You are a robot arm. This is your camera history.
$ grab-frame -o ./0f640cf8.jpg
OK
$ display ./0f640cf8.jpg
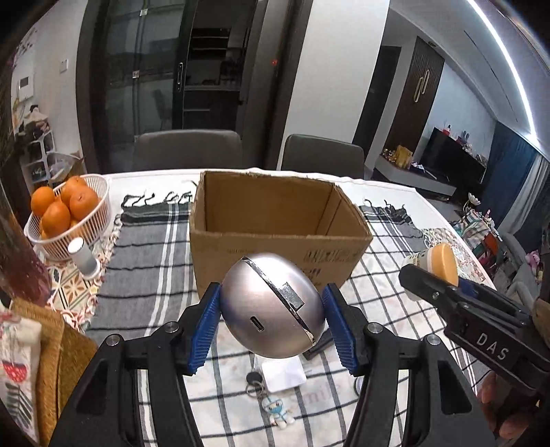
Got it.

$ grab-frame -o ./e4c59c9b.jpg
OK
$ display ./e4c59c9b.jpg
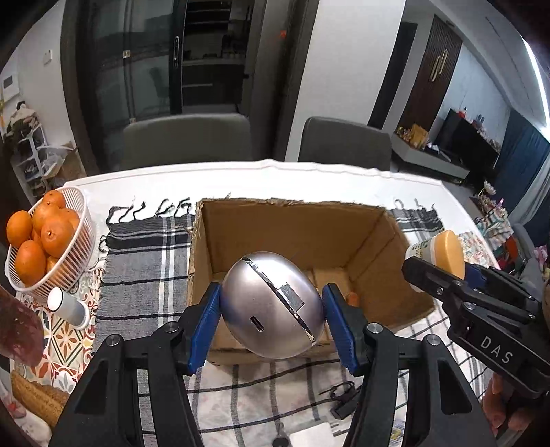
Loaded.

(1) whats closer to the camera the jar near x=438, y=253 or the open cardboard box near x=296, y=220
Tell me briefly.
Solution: The jar, by the look of it.
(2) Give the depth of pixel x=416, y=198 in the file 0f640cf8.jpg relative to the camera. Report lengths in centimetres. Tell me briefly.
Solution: Roughly 78.6 centimeters.
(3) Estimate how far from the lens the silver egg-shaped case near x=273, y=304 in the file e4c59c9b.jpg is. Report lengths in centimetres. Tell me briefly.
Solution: 9.7 centimeters from the camera.
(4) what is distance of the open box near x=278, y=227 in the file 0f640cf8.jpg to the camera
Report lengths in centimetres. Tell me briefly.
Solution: 40.8 centimeters or so.
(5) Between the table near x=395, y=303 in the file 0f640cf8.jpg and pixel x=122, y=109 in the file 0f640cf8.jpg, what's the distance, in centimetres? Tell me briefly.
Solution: About 182.1 centimeters, straight-line.
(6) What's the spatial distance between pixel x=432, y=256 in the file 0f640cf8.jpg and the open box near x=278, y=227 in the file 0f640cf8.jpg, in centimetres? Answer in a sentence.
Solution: It comes to 30.8 centimeters.
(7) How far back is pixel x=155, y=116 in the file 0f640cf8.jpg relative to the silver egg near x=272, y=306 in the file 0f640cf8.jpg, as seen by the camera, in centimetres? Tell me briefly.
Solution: Close to 107.2 centimeters.
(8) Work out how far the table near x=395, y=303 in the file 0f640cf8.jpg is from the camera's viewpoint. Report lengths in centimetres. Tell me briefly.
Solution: Approximately 36.6 centimeters.
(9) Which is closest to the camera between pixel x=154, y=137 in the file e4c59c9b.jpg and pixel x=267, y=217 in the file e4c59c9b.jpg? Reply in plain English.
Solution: Pixel x=267, y=217 in the file e4c59c9b.jpg, by the look of it.
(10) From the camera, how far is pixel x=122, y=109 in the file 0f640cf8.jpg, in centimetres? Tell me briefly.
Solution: Looks like 103.5 centimeters.
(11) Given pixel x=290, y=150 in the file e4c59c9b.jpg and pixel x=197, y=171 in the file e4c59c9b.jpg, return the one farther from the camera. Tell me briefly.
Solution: Farther: pixel x=290, y=150 in the file e4c59c9b.jpg
